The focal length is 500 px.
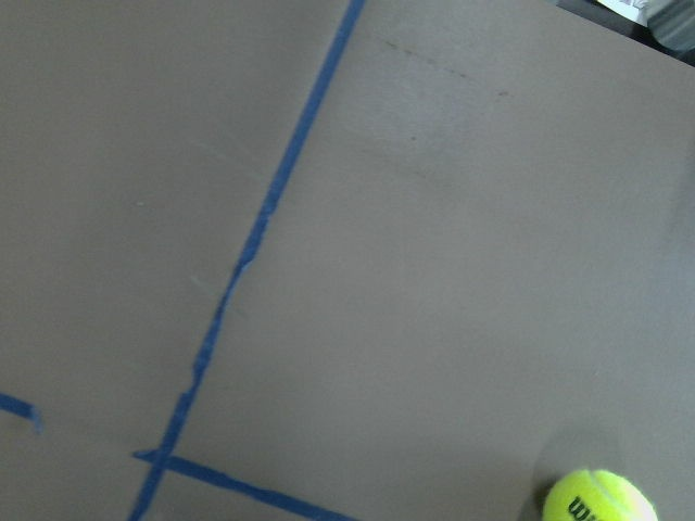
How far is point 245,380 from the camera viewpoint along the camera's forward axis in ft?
1.13

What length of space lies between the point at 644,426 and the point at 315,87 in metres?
0.34

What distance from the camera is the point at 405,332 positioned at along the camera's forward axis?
1.169 ft

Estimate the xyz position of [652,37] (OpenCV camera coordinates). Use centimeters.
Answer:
(23.6, -17.2, 38.9)

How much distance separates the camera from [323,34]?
1.178 feet

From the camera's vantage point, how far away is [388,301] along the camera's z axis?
0.36m

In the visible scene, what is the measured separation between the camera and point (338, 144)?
1.171ft

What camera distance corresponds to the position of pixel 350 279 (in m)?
0.35

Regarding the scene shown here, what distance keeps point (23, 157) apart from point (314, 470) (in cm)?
29.0

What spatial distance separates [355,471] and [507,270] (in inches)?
7.03

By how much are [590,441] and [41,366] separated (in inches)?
15.19

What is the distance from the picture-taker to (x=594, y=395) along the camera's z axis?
1.205 feet

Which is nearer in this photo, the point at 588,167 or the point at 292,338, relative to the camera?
the point at 292,338

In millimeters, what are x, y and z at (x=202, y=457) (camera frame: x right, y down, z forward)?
(-99, 134, 340)

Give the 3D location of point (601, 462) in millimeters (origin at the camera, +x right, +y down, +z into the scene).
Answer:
(184, 149, 365)

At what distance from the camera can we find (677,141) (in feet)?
1.25

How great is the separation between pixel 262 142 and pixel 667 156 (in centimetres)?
30.3

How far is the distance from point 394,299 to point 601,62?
0.24 meters

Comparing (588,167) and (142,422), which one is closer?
(142,422)

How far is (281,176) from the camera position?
352 mm
